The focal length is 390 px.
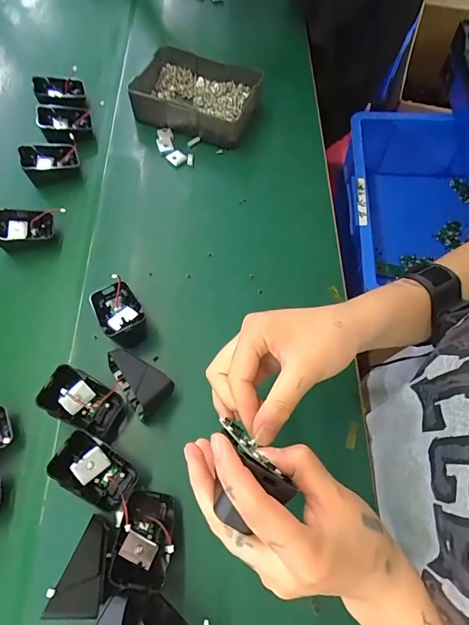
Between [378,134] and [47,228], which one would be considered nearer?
[47,228]

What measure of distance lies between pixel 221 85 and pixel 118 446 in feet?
1.652

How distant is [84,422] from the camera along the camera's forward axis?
361mm

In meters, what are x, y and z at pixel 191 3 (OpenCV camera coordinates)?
(-0.080, -0.569, 0.709)

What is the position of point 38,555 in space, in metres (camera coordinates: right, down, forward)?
(-0.175, 0.217, 0.344)

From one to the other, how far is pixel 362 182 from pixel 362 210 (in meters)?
0.062

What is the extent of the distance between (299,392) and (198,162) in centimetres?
37.3

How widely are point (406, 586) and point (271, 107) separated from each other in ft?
1.839

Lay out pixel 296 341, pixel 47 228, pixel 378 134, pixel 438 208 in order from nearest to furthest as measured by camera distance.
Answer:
pixel 296 341 → pixel 47 228 → pixel 378 134 → pixel 438 208

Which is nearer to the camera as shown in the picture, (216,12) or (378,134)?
(216,12)

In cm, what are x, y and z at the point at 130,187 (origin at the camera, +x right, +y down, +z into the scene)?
(-13.7, -16.4, 50.6)

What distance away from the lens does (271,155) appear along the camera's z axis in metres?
0.513

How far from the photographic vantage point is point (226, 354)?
0.294 metres

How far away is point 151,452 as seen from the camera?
366 mm

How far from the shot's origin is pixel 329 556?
20.9 centimetres

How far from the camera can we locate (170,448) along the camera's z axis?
0.363 meters

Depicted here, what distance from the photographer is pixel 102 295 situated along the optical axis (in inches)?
16.27

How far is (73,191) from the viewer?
0.524 metres

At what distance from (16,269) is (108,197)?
0.487ft

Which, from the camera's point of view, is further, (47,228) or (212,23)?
(212,23)

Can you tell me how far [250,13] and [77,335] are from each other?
25.02 inches

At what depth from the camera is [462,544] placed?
0.212 meters

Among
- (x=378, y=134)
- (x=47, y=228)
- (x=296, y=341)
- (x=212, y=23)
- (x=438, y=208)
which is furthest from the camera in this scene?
(x=438, y=208)
